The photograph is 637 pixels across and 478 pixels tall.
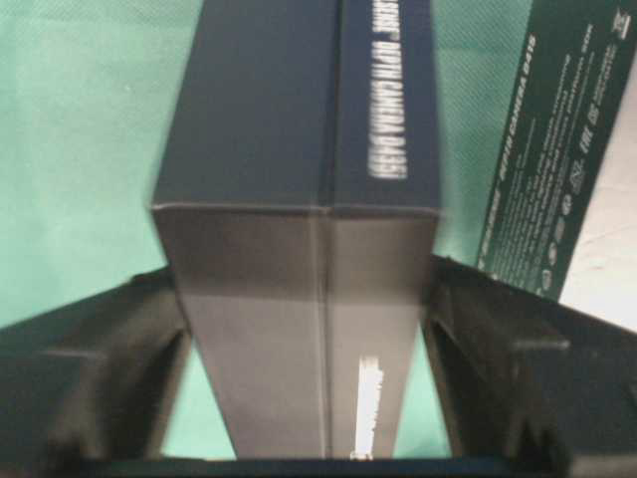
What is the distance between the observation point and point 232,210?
0.096m

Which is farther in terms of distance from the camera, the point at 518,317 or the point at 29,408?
the point at 518,317

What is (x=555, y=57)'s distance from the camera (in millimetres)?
185

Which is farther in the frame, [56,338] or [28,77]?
[28,77]

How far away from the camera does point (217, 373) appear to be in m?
0.134

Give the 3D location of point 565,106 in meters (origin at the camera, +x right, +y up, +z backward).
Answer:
(0.067, 0.038, -0.173)

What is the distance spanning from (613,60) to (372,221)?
8.5 cm

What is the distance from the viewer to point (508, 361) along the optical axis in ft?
0.326

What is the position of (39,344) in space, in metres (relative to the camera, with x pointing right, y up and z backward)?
(-0.041, -0.014, -0.096)

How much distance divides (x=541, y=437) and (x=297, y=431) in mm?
74

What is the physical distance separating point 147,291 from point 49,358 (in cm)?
3.2

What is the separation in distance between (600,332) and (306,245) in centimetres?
4.7

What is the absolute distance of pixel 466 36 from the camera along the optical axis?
8.64 inches

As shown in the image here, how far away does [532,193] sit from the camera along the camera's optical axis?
0.197 m

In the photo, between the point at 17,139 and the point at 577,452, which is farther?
the point at 17,139

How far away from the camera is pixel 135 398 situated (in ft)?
0.385

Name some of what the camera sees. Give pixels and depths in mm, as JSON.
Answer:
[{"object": "black box", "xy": [300, 149], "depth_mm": 101}]

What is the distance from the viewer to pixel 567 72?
17.3 centimetres
